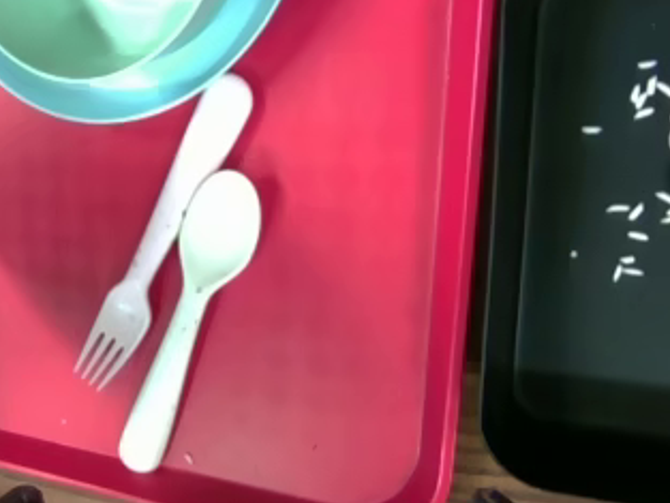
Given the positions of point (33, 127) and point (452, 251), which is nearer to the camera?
point (452, 251)

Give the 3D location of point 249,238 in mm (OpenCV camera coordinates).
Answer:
(-37, -5, 290)

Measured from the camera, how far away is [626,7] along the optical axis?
24.4 cm

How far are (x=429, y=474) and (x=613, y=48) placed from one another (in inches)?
6.78

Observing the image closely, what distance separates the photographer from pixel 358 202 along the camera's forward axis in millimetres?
283

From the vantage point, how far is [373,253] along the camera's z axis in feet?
0.934

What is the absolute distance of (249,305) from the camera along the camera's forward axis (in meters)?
0.304

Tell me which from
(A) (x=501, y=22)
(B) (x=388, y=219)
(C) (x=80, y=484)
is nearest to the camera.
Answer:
(A) (x=501, y=22)

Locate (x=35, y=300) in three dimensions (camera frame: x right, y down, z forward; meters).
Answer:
(-0.152, 0.025, 0.337)

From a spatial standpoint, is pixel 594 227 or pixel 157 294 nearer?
pixel 594 227

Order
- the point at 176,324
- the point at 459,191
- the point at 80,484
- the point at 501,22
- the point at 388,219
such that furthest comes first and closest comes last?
1. the point at 80,484
2. the point at 176,324
3. the point at 388,219
4. the point at 459,191
5. the point at 501,22

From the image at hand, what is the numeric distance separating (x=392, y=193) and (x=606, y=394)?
0.359 feet

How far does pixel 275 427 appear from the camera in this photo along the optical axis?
0.311 m

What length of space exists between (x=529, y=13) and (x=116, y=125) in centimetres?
17.7

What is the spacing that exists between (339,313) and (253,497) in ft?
0.329

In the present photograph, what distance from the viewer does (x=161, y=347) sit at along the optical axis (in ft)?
1.015

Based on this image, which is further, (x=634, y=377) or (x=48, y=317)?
(x=48, y=317)

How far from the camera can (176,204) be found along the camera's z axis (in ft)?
0.966

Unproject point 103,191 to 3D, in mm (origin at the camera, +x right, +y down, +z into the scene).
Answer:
(-108, -28, 315)

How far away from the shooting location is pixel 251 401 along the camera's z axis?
1.026ft

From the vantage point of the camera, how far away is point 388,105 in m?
0.272

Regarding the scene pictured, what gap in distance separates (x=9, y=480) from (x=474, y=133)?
311 mm

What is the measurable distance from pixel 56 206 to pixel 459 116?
193 millimetres
